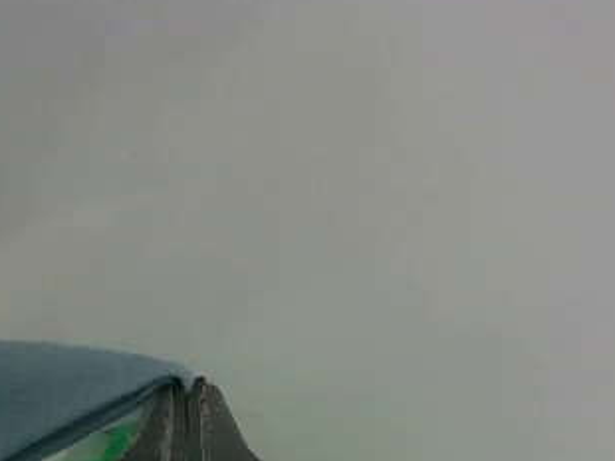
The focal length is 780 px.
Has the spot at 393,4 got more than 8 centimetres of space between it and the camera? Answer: Yep
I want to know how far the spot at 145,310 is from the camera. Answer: Around 27 centimetres
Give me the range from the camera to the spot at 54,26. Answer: Around 17 centimetres
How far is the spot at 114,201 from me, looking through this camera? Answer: Around 22 centimetres
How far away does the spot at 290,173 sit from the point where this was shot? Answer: Around 20 centimetres
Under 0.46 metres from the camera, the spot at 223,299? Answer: Yep
